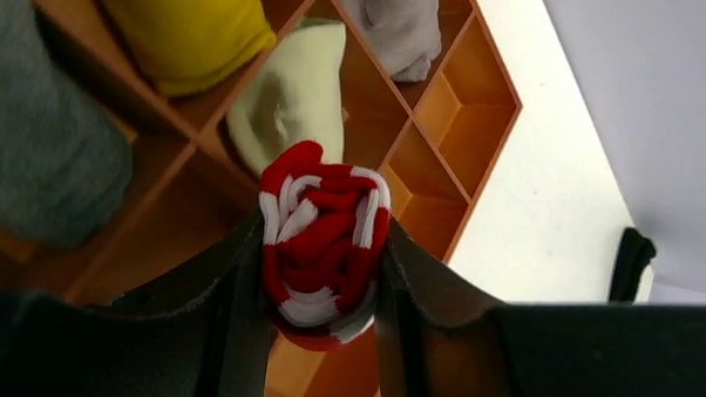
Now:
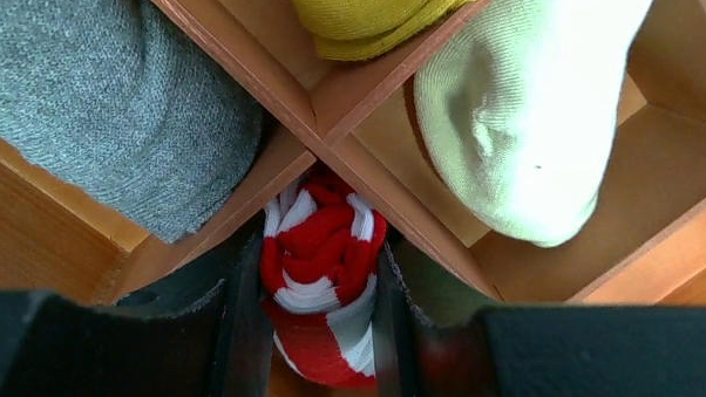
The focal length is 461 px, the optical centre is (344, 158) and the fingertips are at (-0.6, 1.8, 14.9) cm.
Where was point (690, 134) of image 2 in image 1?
[374, 121]
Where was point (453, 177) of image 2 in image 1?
[260, 169]
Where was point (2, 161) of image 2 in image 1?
out of view
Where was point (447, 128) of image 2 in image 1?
[253, 135]
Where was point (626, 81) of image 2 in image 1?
[341, 93]
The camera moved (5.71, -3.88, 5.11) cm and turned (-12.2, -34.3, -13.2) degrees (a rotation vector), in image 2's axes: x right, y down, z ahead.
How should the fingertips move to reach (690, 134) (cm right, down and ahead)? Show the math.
Match in image 1: (374, 121)
Lens distortion: small
Corrected for the turn = (374, 121) rotated by (12.2, 34.3, 13.2) degrees = (739, 42)
Parallax in y = 42 - 134 = -92 px
Pixels from centre = 42 - 158 = -116 px
Depth = (focal length * move down - pixels from centre * move ahead) / parallax = (461 * (-3.88) - (-116) * 5.11) / (-92) = (-1788.68 - (-592.76)) / (-92) = -1195.92 / (-92) = 13.0 cm
Right of the camera = (x - centre x) * depth / focal length = (690 - 344) * 13.0 / 461 = 9.8 cm
Down from the camera = (y - centre y) * depth / focal length = (134 - 158) * 13.0 / 461 = -0.7 cm
Offset = (right, down, depth) - fingertips = (9.8, -0.7, 13.0) - (-0.6, 1.8, 14.9) = (10.4, -2.5, -1.9) cm
Would closing now pinch that exact spot? no
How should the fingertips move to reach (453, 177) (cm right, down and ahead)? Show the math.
Match in image 1: (260, 169)
Lens distortion: small
Corrected for the turn = (260, 169) rotated by (12.2, 34.3, 13.2) degrees = (561, 78)
Parallax in x = 561 - 453 = 108 px
Pixels from centre = 561 - 344 = 217 px
Depth = (focal length * move right - pixels from centre * move ahead) / parallax = (461 * 5.71 - 217 * 5.11) / 108 = (2632.31 - 1108.87) / 108 = 1523.44 / 108 = 14.1 cm
Right of the camera = (x - centre x) * depth / focal length = (453 - 344) * 14.1 / 461 = 3.3 cm
Down from the camera = (y - centre y) * depth / focal length = (177 - 158) * 14.1 / 461 = 0.6 cm
Offset = (right, down, depth) - fingertips = (3.3, 0.6, 14.1) - (-0.6, 1.8, 14.9) = (3.9, -1.2, -0.8) cm
Would closing now pinch that exact spot? maybe
